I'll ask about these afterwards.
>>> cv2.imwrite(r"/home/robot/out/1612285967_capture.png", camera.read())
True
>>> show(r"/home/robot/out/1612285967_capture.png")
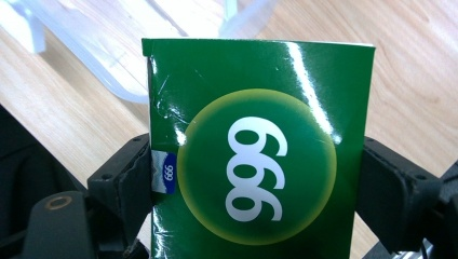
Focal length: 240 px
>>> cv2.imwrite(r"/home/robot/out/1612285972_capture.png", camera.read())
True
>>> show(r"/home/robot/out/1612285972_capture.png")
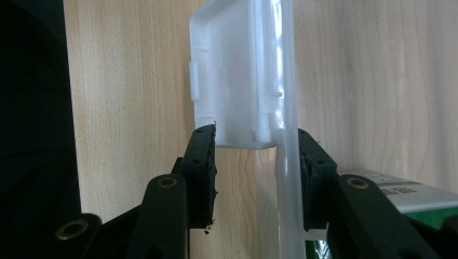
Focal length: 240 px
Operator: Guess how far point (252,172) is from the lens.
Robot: About 172 millimeters
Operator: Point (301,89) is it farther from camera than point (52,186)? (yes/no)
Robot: No
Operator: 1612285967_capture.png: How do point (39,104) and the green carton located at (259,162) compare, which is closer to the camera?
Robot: The green carton located at (259,162)
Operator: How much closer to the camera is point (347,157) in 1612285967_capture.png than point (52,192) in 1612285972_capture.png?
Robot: 144 millimeters
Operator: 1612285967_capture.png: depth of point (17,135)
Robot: About 313 millimeters
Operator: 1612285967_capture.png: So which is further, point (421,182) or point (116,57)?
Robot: Point (116,57)
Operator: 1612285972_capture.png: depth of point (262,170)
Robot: About 172 millimeters
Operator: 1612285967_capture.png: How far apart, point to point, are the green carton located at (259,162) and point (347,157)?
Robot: About 30 millimeters
